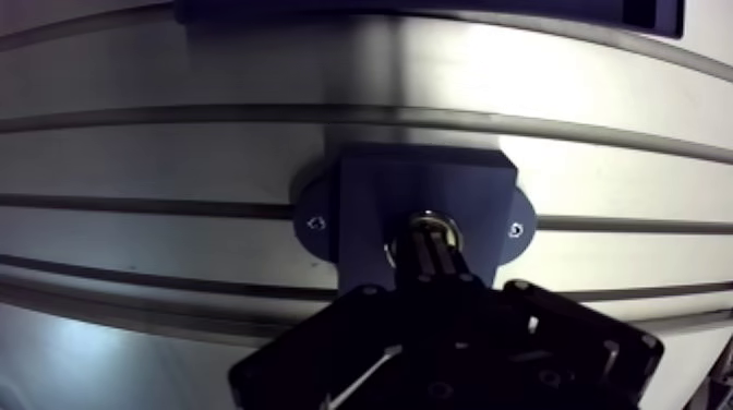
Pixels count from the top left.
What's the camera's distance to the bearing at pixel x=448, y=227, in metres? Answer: 0.173
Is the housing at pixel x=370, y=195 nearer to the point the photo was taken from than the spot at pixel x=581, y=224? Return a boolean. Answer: true
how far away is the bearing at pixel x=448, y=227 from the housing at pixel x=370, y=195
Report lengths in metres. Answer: 0.036
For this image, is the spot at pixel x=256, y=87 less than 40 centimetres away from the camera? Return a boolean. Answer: true
